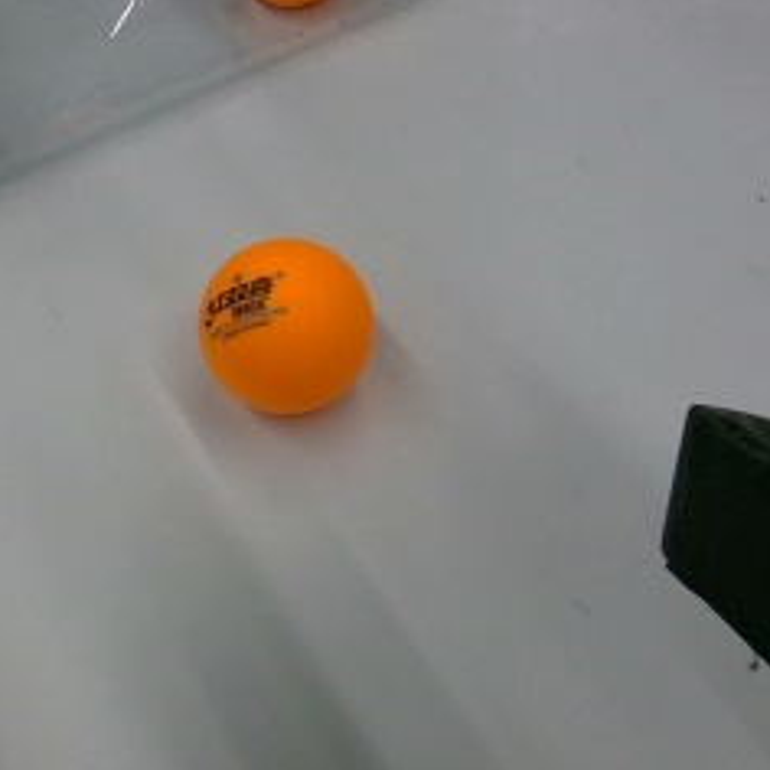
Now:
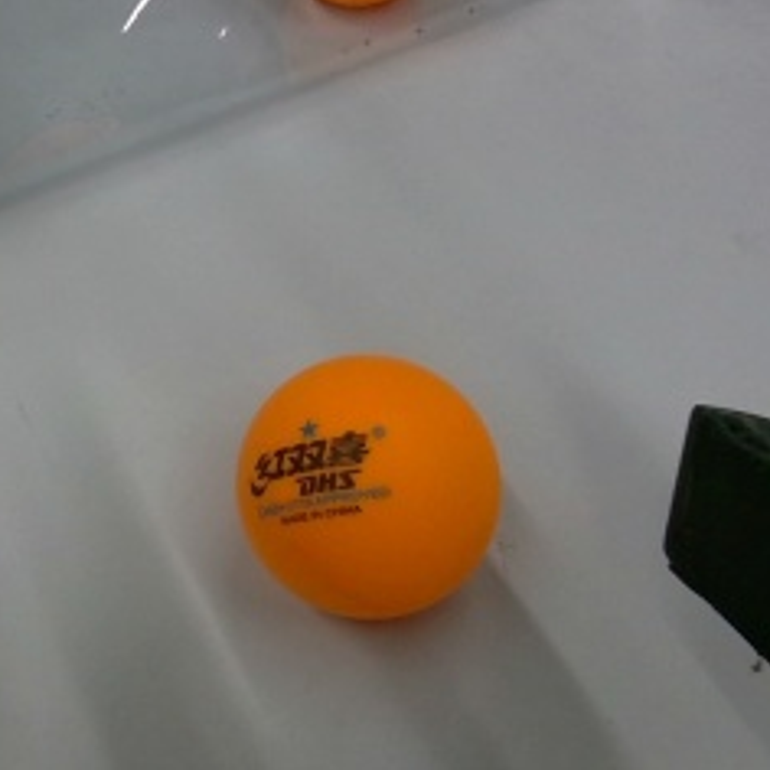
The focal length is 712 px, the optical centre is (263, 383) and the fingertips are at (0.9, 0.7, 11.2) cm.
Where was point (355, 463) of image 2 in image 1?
[265, 293]
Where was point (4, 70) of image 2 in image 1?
[24, 72]
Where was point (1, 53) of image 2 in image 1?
[21, 59]
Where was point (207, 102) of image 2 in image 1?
[177, 86]
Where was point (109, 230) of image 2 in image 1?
[107, 184]
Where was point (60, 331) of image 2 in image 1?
[77, 256]
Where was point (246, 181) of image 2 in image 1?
[208, 143]
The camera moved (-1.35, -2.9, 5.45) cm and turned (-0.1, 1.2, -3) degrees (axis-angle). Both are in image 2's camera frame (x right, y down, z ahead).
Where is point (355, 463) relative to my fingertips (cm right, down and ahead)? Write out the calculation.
Match in image 1: (265, 293)
Lens distortion: small
With the camera's turn undone = (265, 293) rotated by (0.1, -1.2, 3) degrees = (255, 292)
Shift in y = 292 - 463 = -171 px
Pixels from centre = 292 - 383 = -91 px
Depth = (focal length * move down - pixels from centre * move ahead) / shift = (712 * (-2.9) - (-91) * 5.45) / (-171) = (-2064.8 - (-495.95)) / (-171) = -1568.85 / (-171) = 9.2 cm
Right of the camera = (x - centre x) * depth / focal length = (355 - 263) * 9.2 / 712 = 1.2 cm
Down from the camera = (y - centre y) * depth / focal length = (463 - 383) * 9.2 / 712 = 1.0 cm
From the fingertips = (right, down, depth) - fingertips = (1.2, 1.0, 9.2) - (0.9, 0.7, 11.2) = (0.3, 0.3, -2.0) cm
Is that point where the fingertips would close? yes
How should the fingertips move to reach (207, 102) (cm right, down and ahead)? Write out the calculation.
Match in image 1: (177, 86)
Lens distortion: small
With the camera's turn undone = (177, 86) rotated by (0.1, -1.2, 3) degrees = (178, 79)
Shift in x = 178 - 207 = -29 px
Pixels from centre = 178 - 263 = -85 px
Depth = (focal length * move right - pixels from centre * move ahead) / shift = (712 * (-1.35) - (-85) * 5.45) / (-29) = (-961.2 - (-463.25)) / (-29) = -497.95 / (-29) = 17.2 cm
Right of the camera = (x - centre x) * depth / focal length = (207 - 263) * 17.2 / 712 = -1.4 cm
Down from the camera = (y - centre y) * depth / focal length = (102 - 383) * 17.2 / 712 = -6.8 cm
From the fingertips = (right, down, depth) - fingertips = (-1.4, -6.8, 17.2) - (0.9, 0.7, 11.2) = (-2.3, -7.5, 6.0) cm
Is that point where the fingertips would close? no
